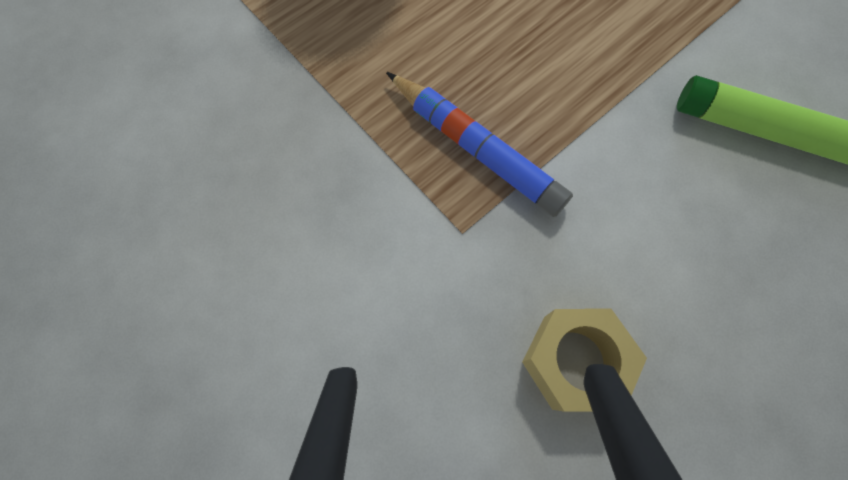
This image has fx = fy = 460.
<question>Are my finger tips less than 40cm off from the marker at x=766, y=117? True or false?</question>
<answer>True</answer>
<question>Compute the lateral displacement of the nut from the center of the fingertips. (Unit: cm)</question>
<answer>right 5.8</answer>
<question>How distant is the marker at x=485, y=146 from the gripper fingertips in cm?</question>
<answer>12.1</answer>
<question>Sighting down the gripper, is the point at x=436, y=164 within 2.4cm of that line? True or false?</question>
<answer>True</answer>
<question>Is the point at x=41, y=109 less than 10cm from where the fingers end? True or false?</question>
<answer>False</answer>
<question>gripper to the point at x=206, y=204: go left or go right?</question>
<answer>left</answer>
